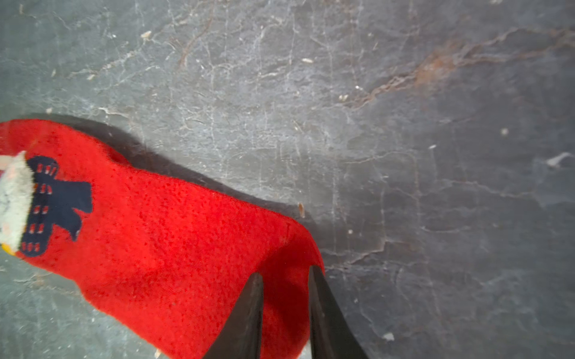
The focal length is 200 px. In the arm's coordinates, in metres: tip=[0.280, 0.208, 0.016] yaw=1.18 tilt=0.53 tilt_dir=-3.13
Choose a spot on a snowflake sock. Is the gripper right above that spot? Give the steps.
Snowflake sock: at (160, 247)
Going straight down, the gripper lands at: (284, 288)
Offset right in the picture ≈ -0.068 m
Offset up in the picture ≈ 0.014 m
Picture right, in the arm's axes = (cos(yaw), sin(yaw)) = (cos(1.18), sin(1.18)) = (0.381, 0.925)
Picture up, in the arm's axes = (-sin(yaw), cos(yaw)) = (-0.925, 0.381)
Move = offset right * picture right + offset up * picture up = -0.068 * (0.381, 0.925) + 0.014 * (-0.925, 0.381) = (-0.039, -0.058) m
New position = tip + move = (0.280, 0.208) + (-0.039, -0.058) = (0.241, 0.150) m
Length of the move = sqrt((-0.039)^2 + (-0.058)^2) = 0.070 m
Lined up (within 0.02 m)? 0.070 >= 0.02, so no
